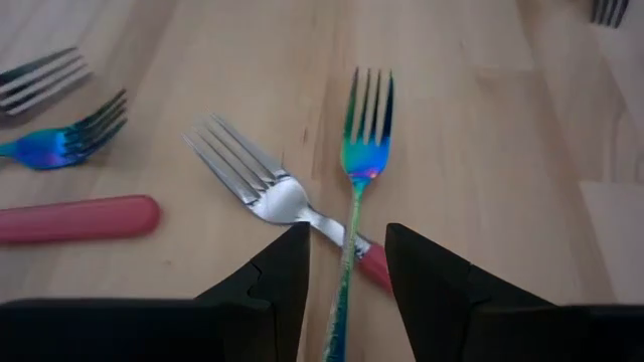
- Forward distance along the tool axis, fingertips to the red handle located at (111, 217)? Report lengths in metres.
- 0.037 m
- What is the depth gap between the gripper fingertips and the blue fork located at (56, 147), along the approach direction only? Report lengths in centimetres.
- 6.5 cm
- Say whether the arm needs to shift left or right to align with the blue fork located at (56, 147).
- Left
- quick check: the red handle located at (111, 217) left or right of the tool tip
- Left
